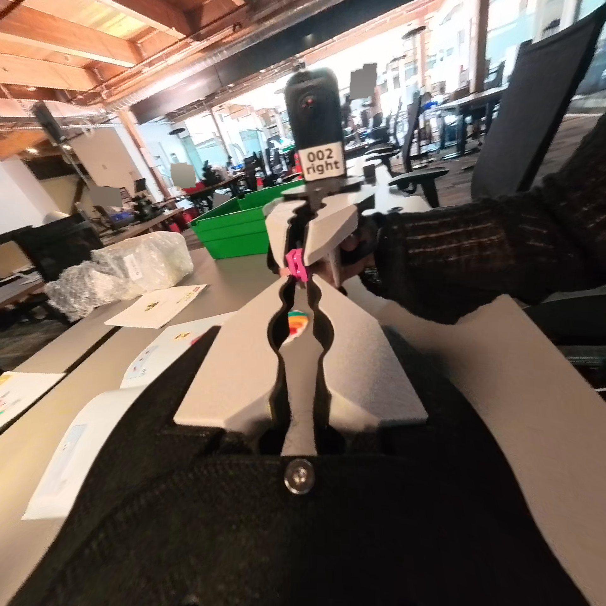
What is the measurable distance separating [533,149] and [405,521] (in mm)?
875

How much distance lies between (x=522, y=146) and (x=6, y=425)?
1.144 m

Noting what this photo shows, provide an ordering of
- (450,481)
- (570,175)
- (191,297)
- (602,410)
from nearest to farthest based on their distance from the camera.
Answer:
(450,481)
(602,410)
(570,175)
(191,297)

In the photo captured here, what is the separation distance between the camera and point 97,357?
1.302ft

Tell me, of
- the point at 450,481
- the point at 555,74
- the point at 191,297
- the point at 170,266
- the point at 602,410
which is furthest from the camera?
the point at 555,74

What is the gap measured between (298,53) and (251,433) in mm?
6836

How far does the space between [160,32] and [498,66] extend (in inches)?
242.59

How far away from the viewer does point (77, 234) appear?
5.659ft

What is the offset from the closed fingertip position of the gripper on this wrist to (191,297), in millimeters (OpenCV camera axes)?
(-213, 5, 330)

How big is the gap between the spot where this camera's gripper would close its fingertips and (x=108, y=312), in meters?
0.583

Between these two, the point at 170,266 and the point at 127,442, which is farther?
the point at 170,266

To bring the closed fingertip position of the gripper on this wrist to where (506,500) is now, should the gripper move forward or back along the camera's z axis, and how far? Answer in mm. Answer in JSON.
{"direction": "back", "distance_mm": 102}

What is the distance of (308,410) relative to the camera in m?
0.213

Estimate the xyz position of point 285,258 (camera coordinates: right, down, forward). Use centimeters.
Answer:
(-0.9, -2.3, 13.5)

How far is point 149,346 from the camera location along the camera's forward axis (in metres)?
0.362

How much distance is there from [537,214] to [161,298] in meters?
0.594

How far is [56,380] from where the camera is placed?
370mm

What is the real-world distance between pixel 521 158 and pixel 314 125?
0.737 meters

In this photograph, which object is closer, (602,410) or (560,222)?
(602,410)

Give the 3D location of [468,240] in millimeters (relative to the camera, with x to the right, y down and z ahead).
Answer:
(175, -66, 269)

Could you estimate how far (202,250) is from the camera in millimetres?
753

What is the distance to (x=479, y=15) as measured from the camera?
163.65 inches

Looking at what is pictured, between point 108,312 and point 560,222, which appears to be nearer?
point 560,222

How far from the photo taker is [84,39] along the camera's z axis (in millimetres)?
4097

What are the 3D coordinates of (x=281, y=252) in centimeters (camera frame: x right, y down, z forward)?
(-1.2, -2.7, 13.8)

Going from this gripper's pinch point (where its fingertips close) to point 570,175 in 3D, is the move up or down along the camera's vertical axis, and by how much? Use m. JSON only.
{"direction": "up", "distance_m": 0.104}

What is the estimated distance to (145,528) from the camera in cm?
4.3
